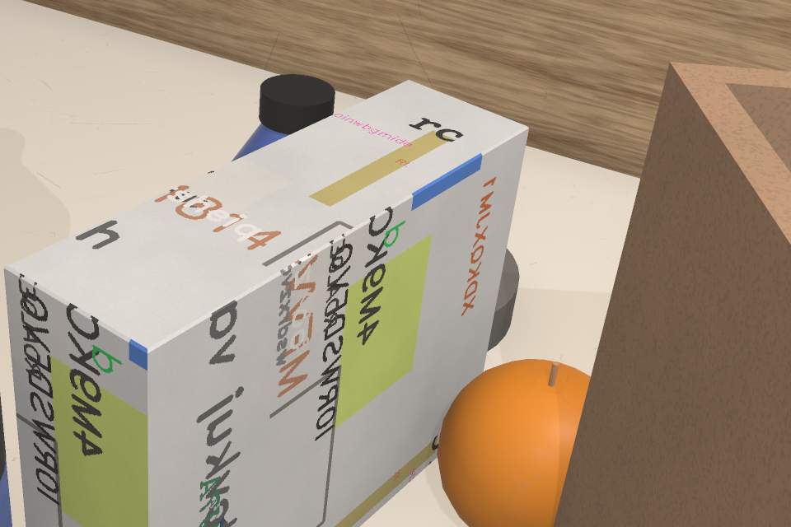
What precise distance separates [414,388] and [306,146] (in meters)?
0.107

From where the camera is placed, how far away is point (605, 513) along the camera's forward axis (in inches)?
14.21

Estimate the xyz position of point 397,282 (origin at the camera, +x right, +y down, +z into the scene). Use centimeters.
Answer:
(0.1, 0.7, 40.6)

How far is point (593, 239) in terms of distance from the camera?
2.230 feet

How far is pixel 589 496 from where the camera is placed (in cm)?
37.9

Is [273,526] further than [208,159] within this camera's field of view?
No

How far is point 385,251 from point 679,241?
0.367ft

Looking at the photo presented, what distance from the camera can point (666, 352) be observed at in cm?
31.5

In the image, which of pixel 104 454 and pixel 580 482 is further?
pixel 580 482

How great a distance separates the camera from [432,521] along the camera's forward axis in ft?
1.549

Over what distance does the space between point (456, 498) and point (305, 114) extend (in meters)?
0.160

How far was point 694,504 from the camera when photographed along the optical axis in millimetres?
289

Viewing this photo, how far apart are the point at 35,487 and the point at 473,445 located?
0.157 meters

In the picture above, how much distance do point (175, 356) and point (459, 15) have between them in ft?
1.594

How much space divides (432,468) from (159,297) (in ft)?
0.683

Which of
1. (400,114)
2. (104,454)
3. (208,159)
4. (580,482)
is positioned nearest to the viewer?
(104,454)

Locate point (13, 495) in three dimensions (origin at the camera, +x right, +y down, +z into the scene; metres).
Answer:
(-0.151, 0.091, 0.459)

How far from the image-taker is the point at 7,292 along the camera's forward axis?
0.333 m

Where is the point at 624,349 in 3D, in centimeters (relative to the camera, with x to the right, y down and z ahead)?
(6.9, 2.6, 35.2)

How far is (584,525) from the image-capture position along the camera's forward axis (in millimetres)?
382

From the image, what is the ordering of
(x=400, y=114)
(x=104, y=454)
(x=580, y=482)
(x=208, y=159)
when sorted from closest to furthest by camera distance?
(x=104, y=454) < (x=580, y=482) < (x=400, y=114) < (x=208, y=159)

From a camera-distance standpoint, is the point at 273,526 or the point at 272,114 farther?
the point at 272,114

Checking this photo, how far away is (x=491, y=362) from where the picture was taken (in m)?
0.567
